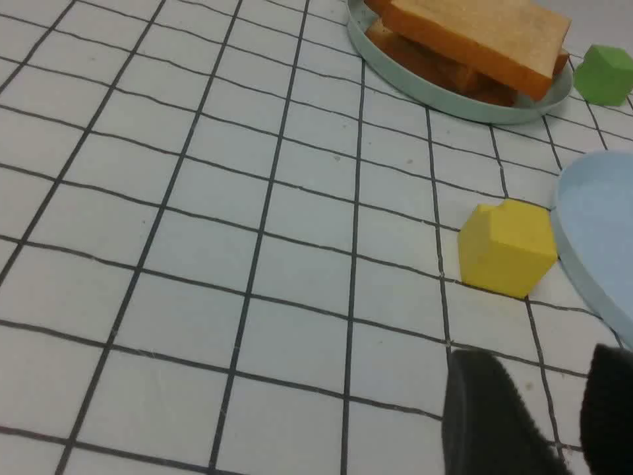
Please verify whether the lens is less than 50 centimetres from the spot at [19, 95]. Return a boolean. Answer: true
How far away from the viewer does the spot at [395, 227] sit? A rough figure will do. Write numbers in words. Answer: thirty-four centimetres
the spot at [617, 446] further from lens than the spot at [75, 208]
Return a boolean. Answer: false
